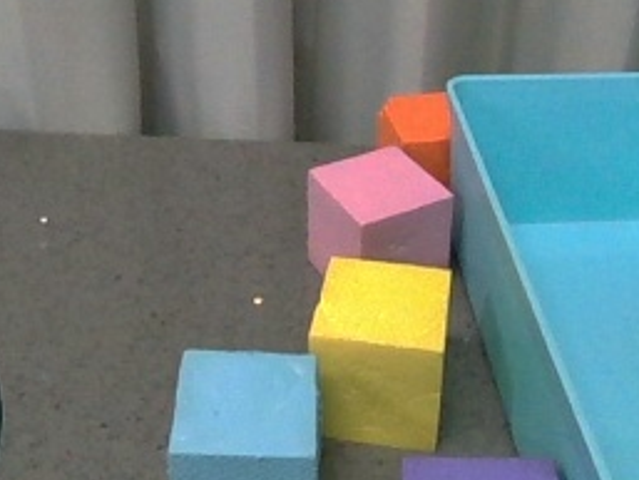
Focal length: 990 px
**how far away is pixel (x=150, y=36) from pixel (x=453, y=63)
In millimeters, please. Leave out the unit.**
218

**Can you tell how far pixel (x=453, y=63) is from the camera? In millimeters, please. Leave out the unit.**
703

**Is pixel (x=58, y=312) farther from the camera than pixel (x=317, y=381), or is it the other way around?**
pixel (x=58, y=312)

